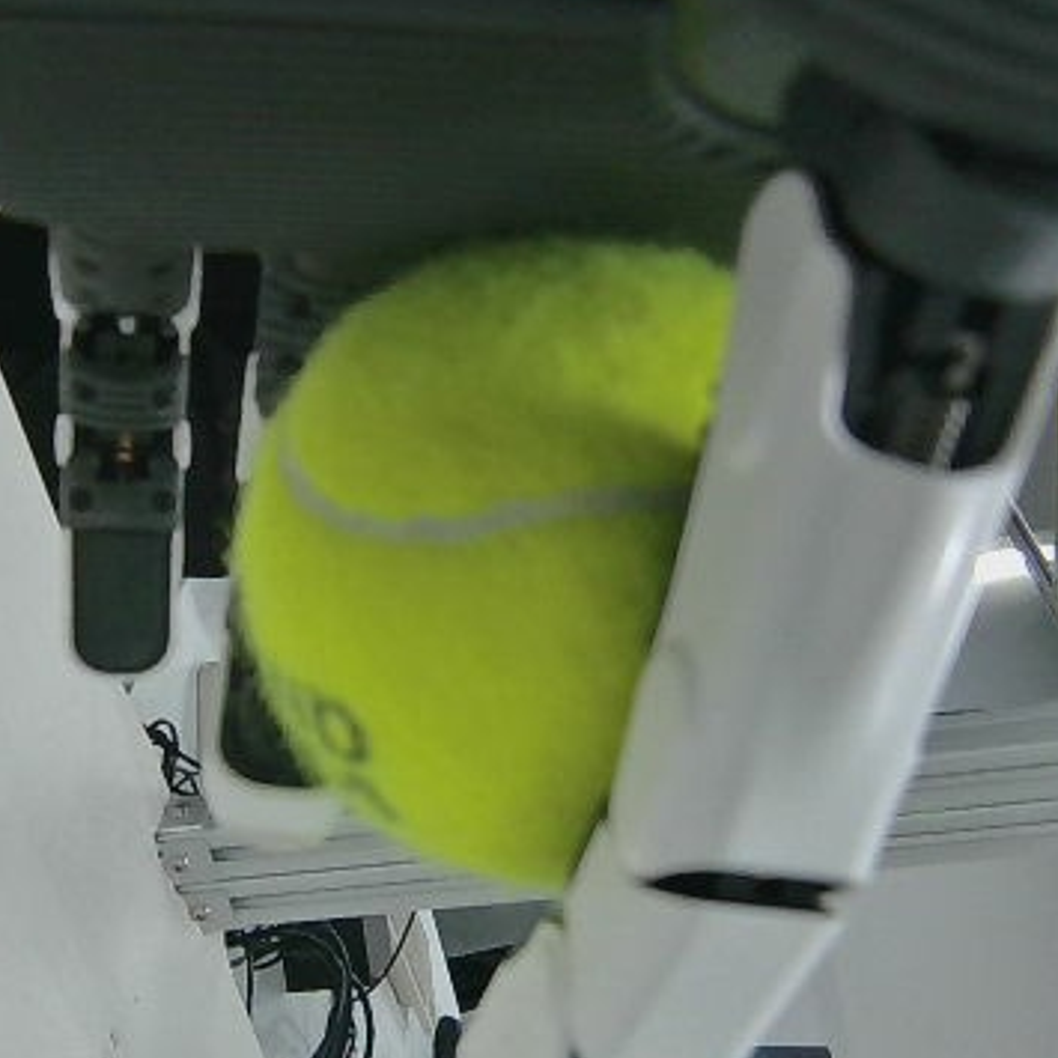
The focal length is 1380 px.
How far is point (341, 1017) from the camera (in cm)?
89.6
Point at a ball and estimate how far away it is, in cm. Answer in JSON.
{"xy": [463, 585], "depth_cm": 10.0}
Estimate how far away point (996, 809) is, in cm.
59.7
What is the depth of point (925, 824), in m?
0.60
